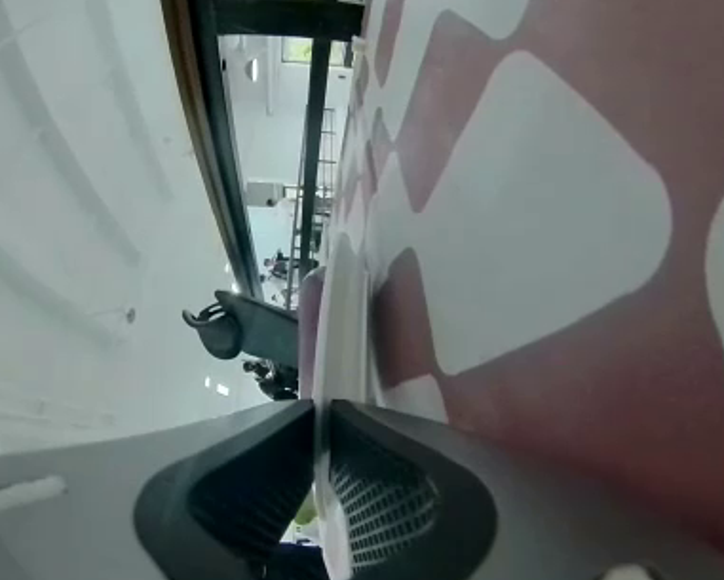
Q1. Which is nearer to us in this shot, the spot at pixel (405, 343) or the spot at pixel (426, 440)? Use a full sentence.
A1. Of the spot at pixel (405, 343) and the spot at pixel (426, 440), the lower depth value goes to the spot at pixel (426, 440).

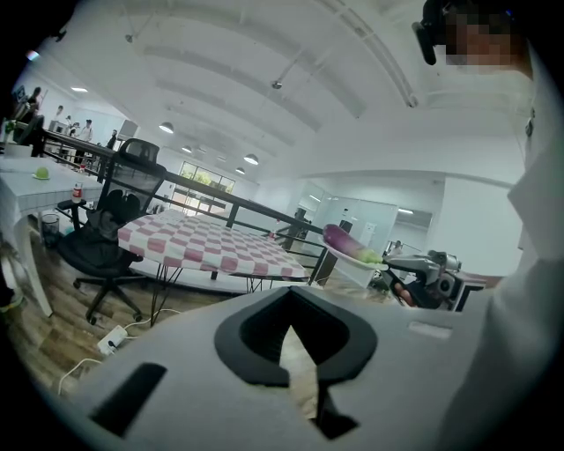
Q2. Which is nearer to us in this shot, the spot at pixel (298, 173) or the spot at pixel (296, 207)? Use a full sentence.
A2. Of the spot at pixel (298, 173) and the spot at pixel (296, 207), the lower depth value goes to the spot at pixel (298, 173).

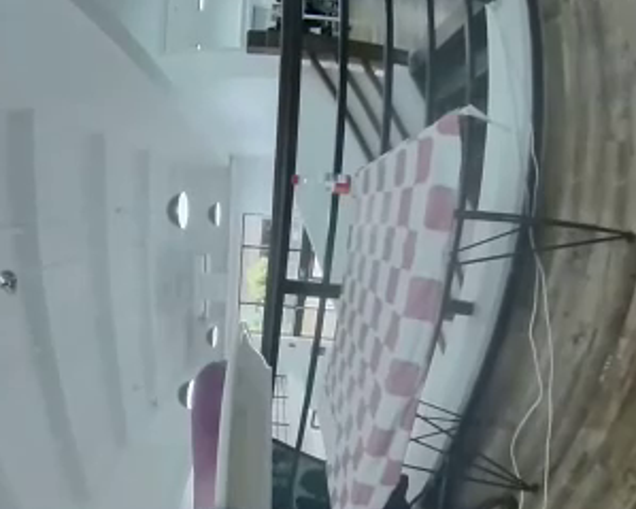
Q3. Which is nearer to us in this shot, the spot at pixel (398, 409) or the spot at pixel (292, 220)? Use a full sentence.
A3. Of the spot at pixel (398, 409) and the spot at pixel (292, 220), the lower depth value goes to the spot at pixel (398, 409).

